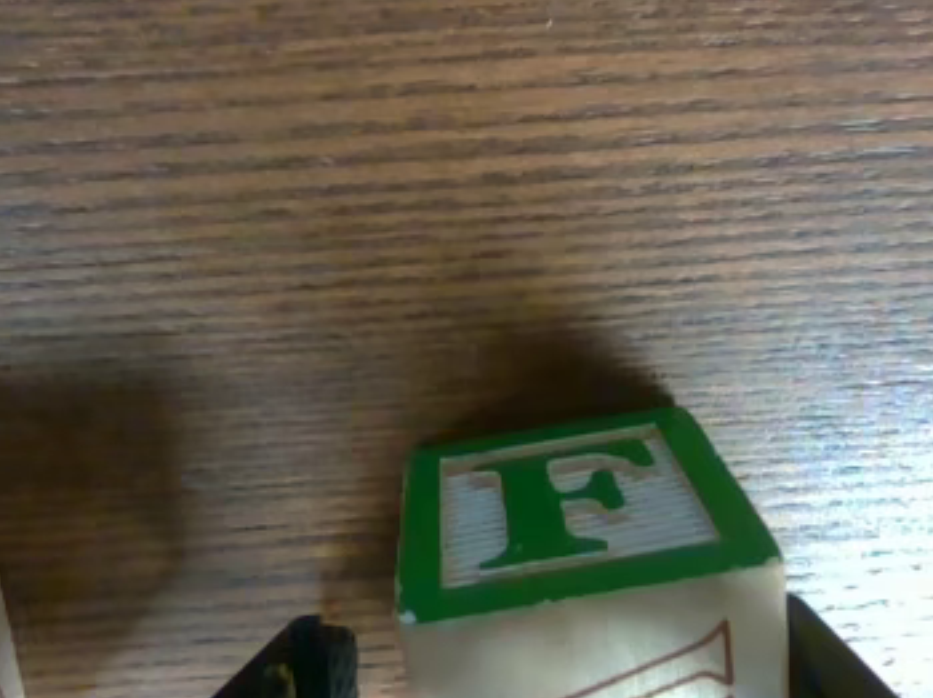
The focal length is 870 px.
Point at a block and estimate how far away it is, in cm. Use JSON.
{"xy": [590, 566], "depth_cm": 6.7}
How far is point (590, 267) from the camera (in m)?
0.09
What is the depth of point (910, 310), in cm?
9.2
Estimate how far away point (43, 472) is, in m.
0.09
